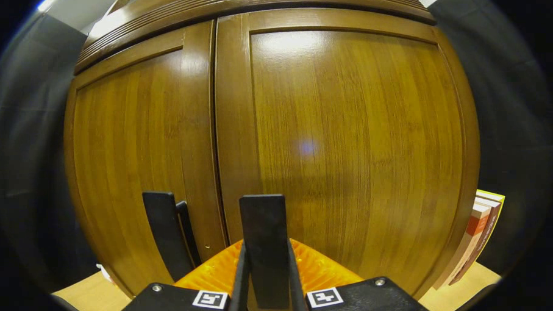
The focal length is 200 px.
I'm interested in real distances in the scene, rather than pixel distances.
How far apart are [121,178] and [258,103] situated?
0.610 ft

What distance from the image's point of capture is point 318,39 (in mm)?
146

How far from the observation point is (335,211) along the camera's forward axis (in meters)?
0.159

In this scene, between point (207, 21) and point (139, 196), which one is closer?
point (207, 21)

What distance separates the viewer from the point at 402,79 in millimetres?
150

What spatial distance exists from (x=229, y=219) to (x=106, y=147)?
7.24 inches

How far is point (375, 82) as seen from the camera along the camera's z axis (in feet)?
0.481

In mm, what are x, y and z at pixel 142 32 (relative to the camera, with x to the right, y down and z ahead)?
(-170, -180, 157)

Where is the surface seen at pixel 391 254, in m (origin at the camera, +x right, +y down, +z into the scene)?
(0.127, 0.123, 0.160)

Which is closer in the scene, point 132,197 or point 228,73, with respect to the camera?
point 228,73

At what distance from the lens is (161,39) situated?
0.157 metres

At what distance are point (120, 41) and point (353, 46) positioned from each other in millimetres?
289

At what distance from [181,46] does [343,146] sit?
0.646ft

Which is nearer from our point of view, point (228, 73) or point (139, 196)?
point (228, 73)

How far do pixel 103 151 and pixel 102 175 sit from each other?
0.036m

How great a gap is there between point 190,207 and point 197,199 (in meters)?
0.013

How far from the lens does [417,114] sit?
154 mm

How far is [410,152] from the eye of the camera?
0.515 ft

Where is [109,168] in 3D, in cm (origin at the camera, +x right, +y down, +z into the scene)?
(-20.4, 2.1, 17.4)

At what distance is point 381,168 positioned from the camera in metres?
0.160

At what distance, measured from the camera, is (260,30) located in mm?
151
